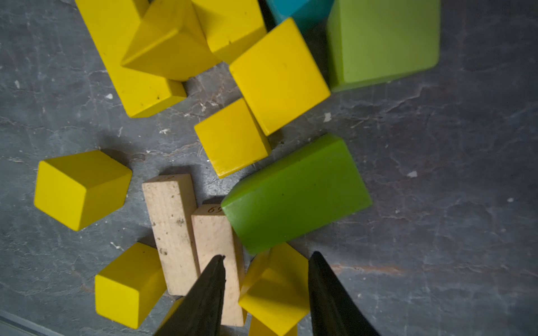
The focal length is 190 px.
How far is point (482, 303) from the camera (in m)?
0.110
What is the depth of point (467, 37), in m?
0.084
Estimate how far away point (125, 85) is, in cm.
9.9
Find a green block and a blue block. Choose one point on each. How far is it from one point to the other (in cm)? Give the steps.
Green block: pixel (309, 189), depth ≈ 8.2 cm
Blue block: pixel (309, 12), depth ≈ 7.3 cm
Offset across the image ≈ 6.5 cm
Depth offset = 8.2 − 7.3 = 0.9 cm
Total distance = √(offset across the image² + depth offset²) = √(6.5² + 0.9²) = 6.6 cm
